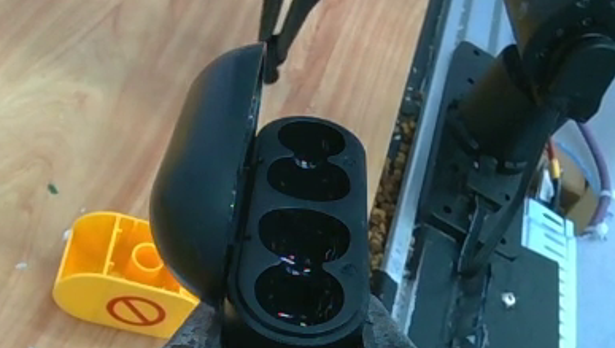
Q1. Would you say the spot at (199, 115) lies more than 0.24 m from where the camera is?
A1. no

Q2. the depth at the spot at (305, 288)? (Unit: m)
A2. Approximately 0.113 m.

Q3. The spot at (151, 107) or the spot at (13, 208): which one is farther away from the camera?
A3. The spot at (151, 107), I'd say.

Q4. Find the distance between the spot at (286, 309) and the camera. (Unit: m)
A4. 0.110 m from the camera.

